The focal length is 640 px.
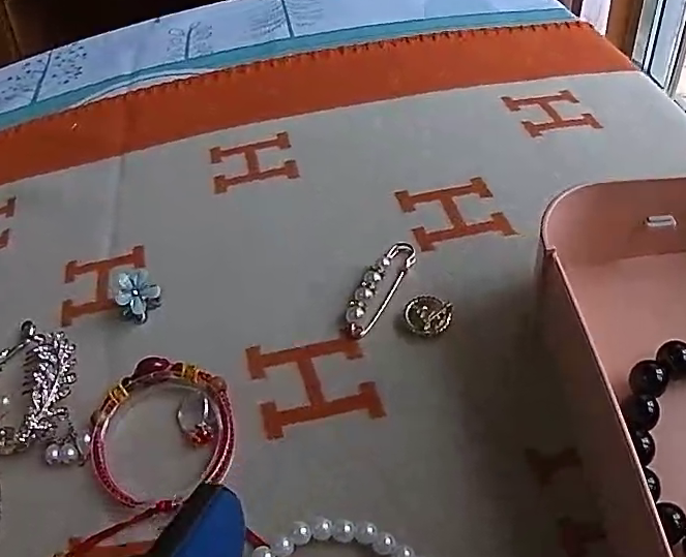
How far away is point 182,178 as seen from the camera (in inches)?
13.59

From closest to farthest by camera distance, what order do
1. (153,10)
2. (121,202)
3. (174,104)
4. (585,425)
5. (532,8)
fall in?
1. (585,425)
2. (121,202)
3. (174,104)
4. (532,8)
5. (153,10)

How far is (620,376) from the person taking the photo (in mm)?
226

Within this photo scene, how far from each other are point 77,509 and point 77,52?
16.41 inches

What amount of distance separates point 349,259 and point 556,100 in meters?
0.18

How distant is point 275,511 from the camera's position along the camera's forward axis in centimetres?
21.1

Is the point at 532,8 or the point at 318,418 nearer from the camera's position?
the point at 318,418

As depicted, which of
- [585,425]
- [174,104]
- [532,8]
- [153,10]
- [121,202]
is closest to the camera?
[585,425]

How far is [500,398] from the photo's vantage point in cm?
23.1

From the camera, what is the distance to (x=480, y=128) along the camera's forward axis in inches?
13.67

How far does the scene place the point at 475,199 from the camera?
1.007 feet

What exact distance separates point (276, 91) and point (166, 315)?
182 millimetres

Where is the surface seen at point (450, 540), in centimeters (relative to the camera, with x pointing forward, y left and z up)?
(19.6, -3.4, -8.7)

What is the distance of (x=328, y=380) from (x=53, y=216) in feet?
0.66

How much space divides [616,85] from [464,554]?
0.31 m

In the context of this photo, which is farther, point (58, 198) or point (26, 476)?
point (58, 198)

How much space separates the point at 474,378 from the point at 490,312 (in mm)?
34

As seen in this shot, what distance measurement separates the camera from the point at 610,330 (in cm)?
24.1

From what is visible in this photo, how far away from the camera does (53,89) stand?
45.4 centimetres

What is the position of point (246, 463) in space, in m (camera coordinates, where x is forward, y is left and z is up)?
(0.225, 0.037, -0.067)

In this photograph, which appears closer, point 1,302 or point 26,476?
point 26,476

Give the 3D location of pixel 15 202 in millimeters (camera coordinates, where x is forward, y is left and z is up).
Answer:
(355, 205, 49)

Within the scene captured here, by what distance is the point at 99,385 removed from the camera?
0.26 meters
